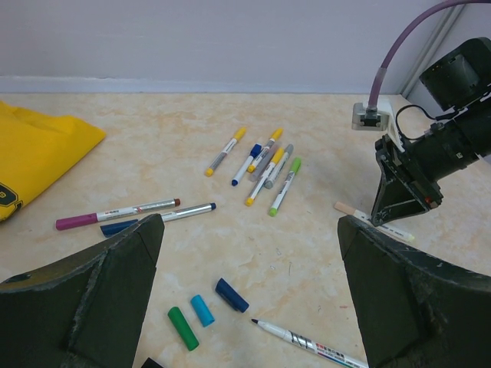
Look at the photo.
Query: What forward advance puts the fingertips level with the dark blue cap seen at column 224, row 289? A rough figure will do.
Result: ~4 cm.
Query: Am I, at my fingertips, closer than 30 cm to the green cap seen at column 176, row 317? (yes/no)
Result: Yes.
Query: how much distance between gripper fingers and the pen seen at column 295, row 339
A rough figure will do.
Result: ~21 cm.
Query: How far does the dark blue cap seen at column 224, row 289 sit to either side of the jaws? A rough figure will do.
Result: Left: 3 cm.
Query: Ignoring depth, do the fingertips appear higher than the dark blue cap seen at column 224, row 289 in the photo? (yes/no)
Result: Yes.
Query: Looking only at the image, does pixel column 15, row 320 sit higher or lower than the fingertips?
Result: Lower.
